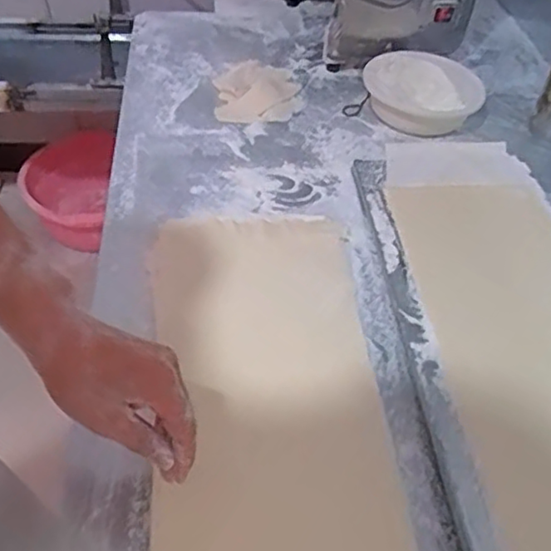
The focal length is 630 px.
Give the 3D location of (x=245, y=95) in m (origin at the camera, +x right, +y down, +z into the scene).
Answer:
(-0.049, -0.293, 1.005)

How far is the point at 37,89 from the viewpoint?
1.410m

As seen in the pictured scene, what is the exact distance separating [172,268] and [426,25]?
661 mm

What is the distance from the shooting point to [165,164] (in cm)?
89.9

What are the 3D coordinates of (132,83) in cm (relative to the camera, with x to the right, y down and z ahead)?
(-23.9, -32.1, 103.7)

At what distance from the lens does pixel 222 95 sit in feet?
3.318

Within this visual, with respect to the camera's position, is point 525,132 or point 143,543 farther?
point 525,132

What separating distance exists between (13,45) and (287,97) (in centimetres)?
103.4

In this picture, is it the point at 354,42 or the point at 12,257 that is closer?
the point at 12,257

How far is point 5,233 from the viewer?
0.448m

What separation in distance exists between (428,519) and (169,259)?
39.8cm

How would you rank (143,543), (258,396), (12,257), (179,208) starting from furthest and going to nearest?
1. (179,208)
2. (258,396)
3. (143,543)
4. (12,257)

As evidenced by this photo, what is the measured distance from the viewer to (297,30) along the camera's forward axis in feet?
3.855

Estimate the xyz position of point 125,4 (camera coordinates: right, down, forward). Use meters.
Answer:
(-0.380, -0.684, 1.557)

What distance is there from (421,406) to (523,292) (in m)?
0.244

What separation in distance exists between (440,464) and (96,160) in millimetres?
1709

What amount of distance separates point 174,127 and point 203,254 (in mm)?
289

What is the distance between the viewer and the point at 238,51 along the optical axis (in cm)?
113.7

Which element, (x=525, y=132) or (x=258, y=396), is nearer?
(x=258, y=396)

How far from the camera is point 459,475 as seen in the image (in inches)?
22.92

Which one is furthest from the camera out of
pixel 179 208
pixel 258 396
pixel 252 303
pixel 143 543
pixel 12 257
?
pixel 179 208

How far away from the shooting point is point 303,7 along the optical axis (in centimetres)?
118.8

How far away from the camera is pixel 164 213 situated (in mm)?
827
